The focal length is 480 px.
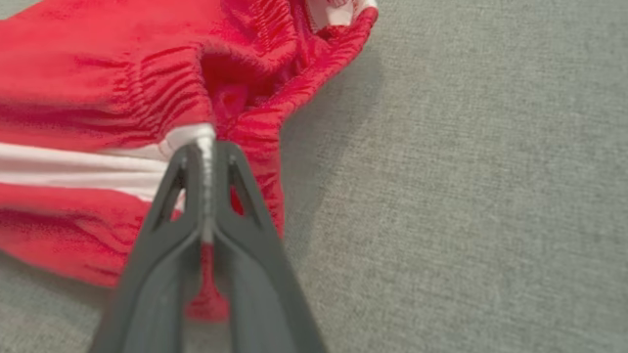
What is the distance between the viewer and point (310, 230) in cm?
16.6

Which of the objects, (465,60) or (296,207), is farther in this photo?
(465,60)

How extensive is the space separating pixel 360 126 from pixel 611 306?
91 mm

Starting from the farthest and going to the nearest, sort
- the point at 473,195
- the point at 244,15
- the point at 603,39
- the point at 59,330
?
the point at 603,39 → the point at 244,15 → the point at 473,195 → the point at 59,330

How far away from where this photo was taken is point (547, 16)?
0.245 metres

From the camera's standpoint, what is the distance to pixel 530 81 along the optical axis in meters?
0.210

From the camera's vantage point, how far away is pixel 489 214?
16.9cm

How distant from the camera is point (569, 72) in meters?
0.213

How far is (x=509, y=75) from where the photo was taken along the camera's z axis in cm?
21.3

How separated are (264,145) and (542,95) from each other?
0.117 m

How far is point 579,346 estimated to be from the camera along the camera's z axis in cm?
14.4

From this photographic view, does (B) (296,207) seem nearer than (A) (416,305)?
No

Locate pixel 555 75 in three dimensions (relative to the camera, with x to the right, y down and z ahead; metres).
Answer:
(0.092, -0.040, 0.212)

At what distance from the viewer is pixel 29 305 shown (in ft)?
0.498

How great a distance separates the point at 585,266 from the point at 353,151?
0.243 ft

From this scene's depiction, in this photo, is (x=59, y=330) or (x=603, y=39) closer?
(x=59, y=330)

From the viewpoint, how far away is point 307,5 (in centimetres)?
20.3

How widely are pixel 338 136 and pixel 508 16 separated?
0.369 feet

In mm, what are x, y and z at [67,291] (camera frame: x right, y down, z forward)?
(-82, 40, 154)

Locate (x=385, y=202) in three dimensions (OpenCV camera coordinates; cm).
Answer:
(2.3, 0.8, 17.3)

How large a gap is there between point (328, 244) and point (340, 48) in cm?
7.5

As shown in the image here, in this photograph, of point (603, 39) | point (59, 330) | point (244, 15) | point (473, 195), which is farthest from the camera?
point (603, 39)

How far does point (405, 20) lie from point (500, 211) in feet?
0.386
